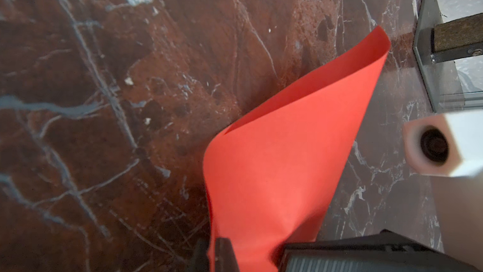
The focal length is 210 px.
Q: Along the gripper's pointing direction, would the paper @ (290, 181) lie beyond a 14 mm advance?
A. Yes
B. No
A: A
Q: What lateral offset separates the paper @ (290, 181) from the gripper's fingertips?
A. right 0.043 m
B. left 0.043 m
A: A
